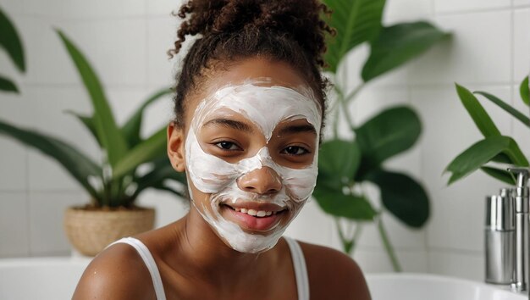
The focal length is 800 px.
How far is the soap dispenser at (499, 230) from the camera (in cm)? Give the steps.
Edges: (502, 188), (501, 285)
True span ~ 16.9 cm
Span in pixels = sqrt((502 - 501)**2 + (285 - 188)**2) = 97 px
Distance from the camera = focal length * true span / span in pixels = 800 * 16.9 / 97 = 139.4 cm
